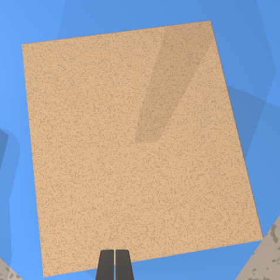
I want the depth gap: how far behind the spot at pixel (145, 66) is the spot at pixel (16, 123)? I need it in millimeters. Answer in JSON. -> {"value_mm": 60}
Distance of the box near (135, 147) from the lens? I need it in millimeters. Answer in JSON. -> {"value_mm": 186}
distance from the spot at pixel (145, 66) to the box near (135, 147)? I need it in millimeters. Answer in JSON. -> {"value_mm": 56}
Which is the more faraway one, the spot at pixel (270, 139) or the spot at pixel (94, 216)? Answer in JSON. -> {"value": "spot at pixel (270, 139)"}
